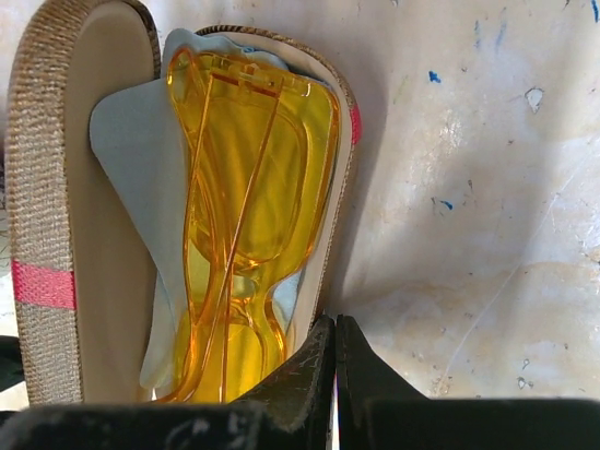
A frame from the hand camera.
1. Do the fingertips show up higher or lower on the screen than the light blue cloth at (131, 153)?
Lower.
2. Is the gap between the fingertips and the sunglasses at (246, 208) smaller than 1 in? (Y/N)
N.
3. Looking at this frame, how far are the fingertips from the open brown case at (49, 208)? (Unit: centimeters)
~9.0 cm.
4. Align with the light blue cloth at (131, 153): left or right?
Left.
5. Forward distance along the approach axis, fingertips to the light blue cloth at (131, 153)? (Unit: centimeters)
~1.5 cm.
